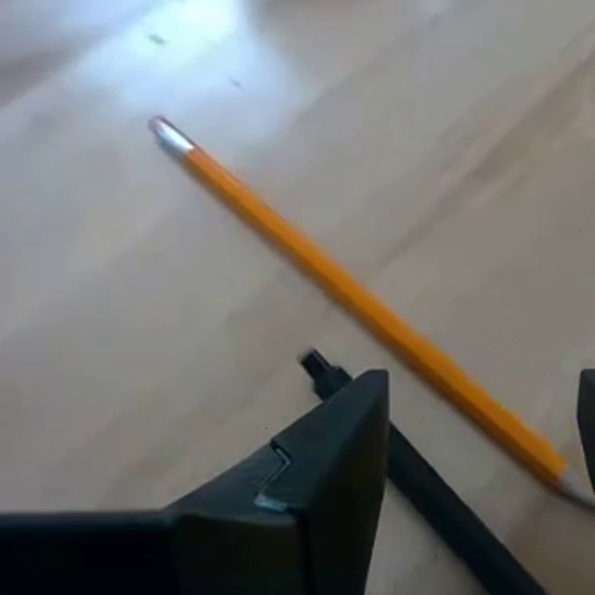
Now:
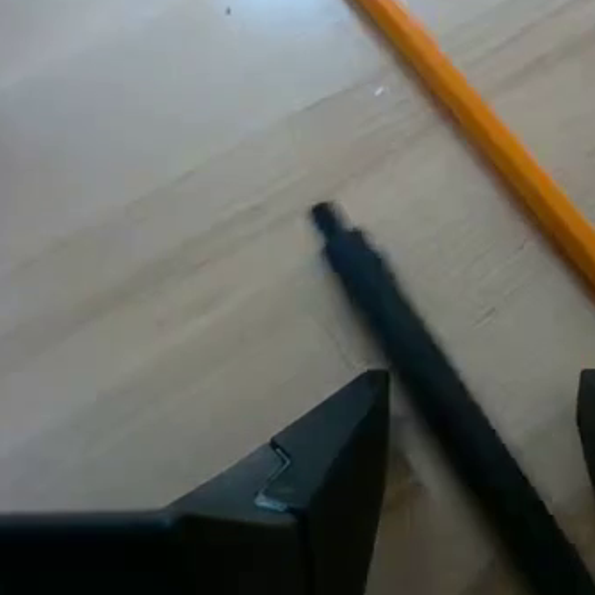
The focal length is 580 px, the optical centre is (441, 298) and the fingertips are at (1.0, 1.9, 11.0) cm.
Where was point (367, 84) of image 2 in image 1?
[276, 282]
